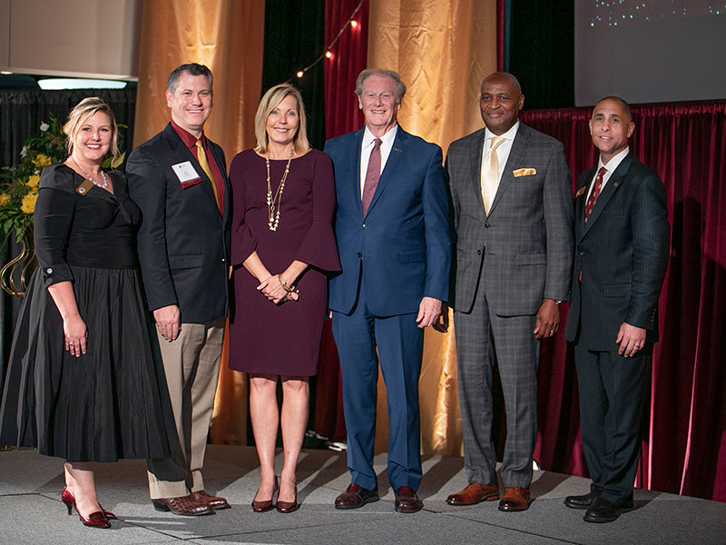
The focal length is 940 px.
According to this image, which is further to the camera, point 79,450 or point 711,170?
point 711,170

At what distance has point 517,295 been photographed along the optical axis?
142 inches

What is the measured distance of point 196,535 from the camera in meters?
3.16

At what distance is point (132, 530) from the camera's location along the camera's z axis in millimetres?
3207

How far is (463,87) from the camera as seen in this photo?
15.9 ft

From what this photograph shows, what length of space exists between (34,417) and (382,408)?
2248mm

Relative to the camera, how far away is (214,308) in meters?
3.45

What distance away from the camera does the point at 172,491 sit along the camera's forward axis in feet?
11.3

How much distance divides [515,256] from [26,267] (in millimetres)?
2628

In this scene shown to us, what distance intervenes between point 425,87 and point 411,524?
8.22 feet

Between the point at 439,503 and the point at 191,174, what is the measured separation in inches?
63.3

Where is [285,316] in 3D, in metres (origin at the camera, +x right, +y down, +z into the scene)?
(-0.29, 0.16, 3.49)

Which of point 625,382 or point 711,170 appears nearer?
point 625,382

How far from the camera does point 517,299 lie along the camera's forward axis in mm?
3609

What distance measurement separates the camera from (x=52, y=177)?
3151mm

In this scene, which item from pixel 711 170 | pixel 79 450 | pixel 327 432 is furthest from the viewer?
pixel 327 432

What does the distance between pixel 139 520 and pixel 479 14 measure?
3.02m

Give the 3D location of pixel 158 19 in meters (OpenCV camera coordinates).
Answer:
(-1.17, -1.45, 5.35)

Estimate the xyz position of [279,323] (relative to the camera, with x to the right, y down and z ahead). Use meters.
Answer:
(-0.31, 0.19, 3.49)

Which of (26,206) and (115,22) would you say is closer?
(26,206)

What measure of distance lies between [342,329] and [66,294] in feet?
3.45

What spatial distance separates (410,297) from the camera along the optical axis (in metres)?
3.55

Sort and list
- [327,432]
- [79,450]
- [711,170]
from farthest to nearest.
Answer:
[327,432] > [711,170] > [79,450]
